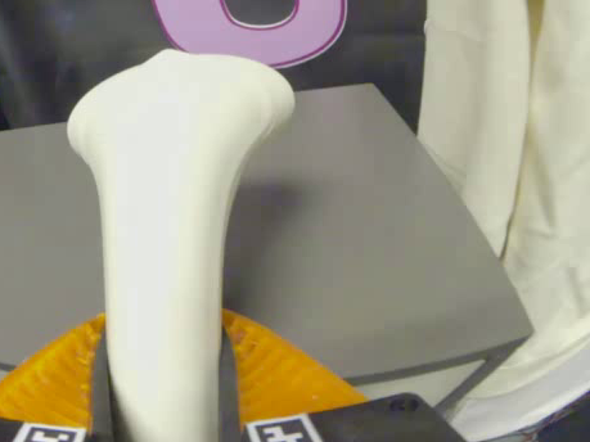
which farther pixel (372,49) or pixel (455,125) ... pixel (372,49)
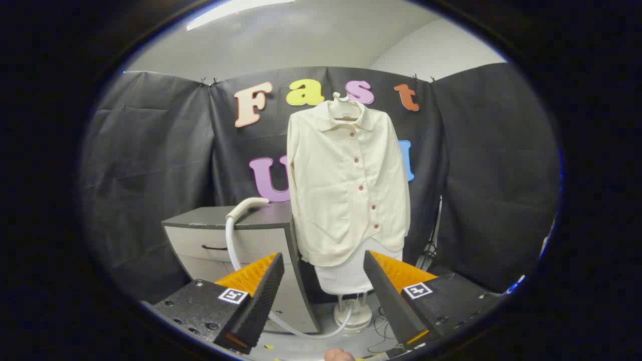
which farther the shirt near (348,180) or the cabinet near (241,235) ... the shirt
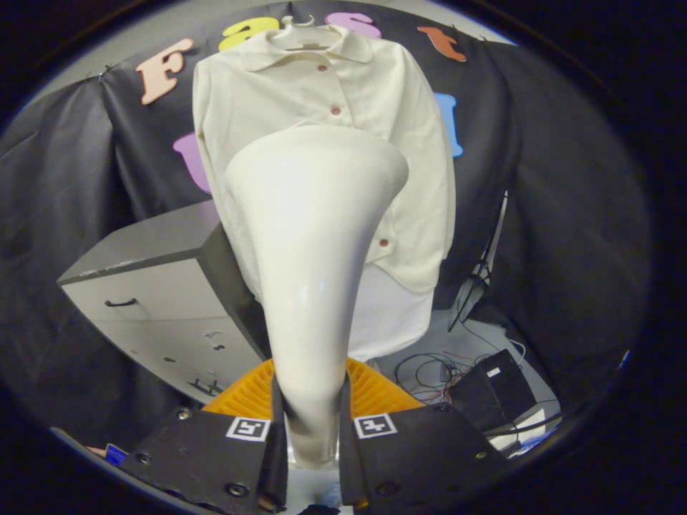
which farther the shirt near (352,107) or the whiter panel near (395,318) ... the whiter panel
